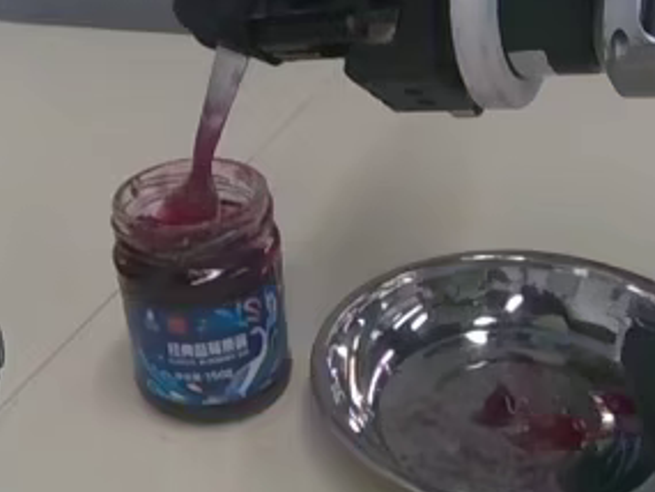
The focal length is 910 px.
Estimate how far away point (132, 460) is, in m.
0.312
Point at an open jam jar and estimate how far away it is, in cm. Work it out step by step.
Pixel: (198, 288)
Edges: (125, 297), (281, 283)
Size in pixels = sqrt((281 - 125)^2 + (297 - 283)^2) = 157 px
Actual size ≈ 5.2 cm
Distance from the camera = focal length * actual size / size in pixels = 910 * 5.2 / 157 = 30.1 cm
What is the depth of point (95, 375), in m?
0.353
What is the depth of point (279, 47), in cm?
28.8
